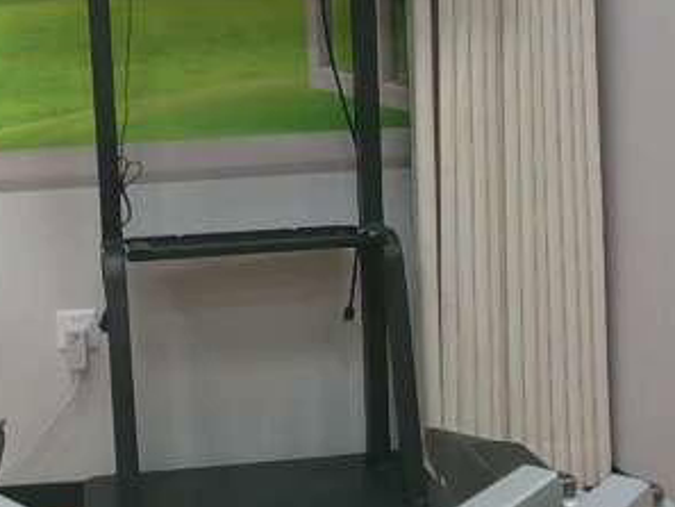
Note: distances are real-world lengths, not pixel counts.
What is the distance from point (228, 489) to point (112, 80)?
0.838 metres

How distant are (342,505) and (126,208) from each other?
2.403 feet

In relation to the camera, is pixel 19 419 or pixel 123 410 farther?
pixel 19 419

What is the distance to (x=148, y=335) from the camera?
1.859m

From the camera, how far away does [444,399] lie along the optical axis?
1871 millimetres

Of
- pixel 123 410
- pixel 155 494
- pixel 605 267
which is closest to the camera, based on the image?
pixel 123 410

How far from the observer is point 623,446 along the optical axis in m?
1.966

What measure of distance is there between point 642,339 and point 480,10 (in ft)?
2.351

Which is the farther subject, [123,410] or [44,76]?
[44,76]

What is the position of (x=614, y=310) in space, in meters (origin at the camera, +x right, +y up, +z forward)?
(0.552, -0.115, 1.944)

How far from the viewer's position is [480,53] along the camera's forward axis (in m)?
1.809

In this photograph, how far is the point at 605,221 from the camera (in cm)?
194.3

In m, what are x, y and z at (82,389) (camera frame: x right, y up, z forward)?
(-0.545, -0.294, 1.853)

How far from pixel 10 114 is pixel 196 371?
0.672 metres

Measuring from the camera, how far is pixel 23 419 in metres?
1.827

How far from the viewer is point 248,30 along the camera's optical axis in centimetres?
183.9

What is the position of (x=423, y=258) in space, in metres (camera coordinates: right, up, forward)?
(0.164, -0.009, 1.843)

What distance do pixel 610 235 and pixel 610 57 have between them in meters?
0.356

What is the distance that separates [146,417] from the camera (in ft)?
6.179

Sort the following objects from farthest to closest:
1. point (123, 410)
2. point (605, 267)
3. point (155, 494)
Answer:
1. point (605, 267)
2. point (155, 494)
3. point (123, 410)

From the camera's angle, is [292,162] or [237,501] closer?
[237,501]

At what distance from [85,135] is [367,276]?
0.648m

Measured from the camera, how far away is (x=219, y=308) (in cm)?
189.7
